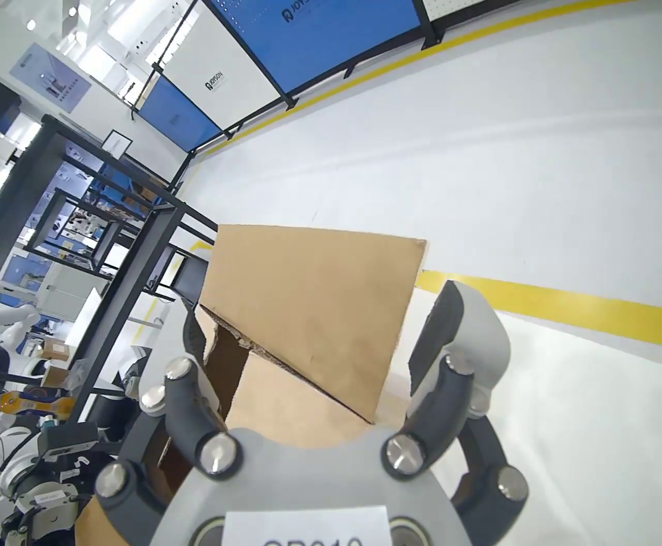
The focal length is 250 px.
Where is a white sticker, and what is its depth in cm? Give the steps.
Pixel: (343, 526)
Opposite edges: (224, 526), (389, 526)
Apparent span = 389 - 224 = 165 px
Physical span ≈ 3.2 cm
Distance from the camera = focal length · physical span / apparent span = 250 · 3.2 / 165 = 4.8 cm
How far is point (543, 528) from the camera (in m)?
0.18
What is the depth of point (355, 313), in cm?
17.2
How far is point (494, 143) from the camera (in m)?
1.02
